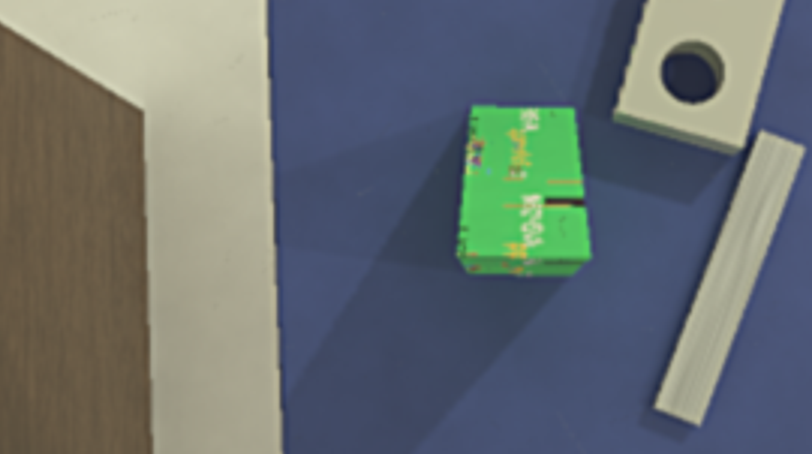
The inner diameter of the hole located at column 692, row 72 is 0.033 metres.
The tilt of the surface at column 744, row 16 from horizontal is 0°.
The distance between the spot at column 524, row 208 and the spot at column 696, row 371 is 0.160 metres.
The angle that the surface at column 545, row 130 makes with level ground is 62°.
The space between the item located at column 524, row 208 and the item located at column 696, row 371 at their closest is 0.063 metres.
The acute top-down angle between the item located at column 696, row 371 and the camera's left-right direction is 68°.
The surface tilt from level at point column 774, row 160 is 0°.
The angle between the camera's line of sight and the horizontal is 84°.
